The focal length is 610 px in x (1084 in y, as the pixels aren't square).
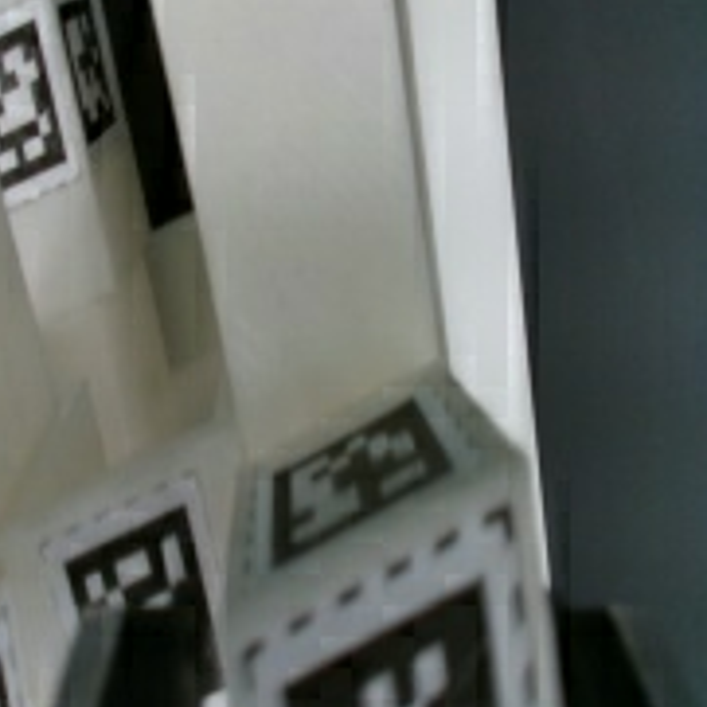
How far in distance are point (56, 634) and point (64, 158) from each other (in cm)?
8.3

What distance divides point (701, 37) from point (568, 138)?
0.042 m

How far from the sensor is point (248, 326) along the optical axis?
3.69 inches

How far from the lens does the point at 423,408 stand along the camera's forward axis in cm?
8.1

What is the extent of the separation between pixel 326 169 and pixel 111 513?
0.047 metres

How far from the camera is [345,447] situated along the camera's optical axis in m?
0.081

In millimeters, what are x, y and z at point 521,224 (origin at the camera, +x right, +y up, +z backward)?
(51, 22, -191)

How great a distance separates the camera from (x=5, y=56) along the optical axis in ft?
0.500

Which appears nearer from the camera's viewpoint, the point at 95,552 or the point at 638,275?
the point at 95,552

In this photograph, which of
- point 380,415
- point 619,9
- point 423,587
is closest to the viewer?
point 423,587

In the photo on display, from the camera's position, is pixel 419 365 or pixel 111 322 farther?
pixel 111 322

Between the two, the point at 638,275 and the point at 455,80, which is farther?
the point at 638,275

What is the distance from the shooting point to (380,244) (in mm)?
93

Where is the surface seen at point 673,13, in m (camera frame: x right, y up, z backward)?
(0.094, 0.056, -0.184)

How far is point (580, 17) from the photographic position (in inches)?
7.13

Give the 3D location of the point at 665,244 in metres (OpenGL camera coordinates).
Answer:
(0.097, 0.019, -0.197)

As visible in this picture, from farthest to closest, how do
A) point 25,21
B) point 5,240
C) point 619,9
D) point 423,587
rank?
point 619,9
point 25,21
point 5,240
point 423,587

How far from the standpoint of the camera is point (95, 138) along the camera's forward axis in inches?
6.57

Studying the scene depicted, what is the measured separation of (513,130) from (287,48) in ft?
0.379

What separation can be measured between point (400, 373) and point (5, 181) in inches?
4.69

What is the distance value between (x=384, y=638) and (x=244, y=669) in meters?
0.014

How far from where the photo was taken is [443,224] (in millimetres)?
159

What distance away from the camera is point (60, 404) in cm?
12.7
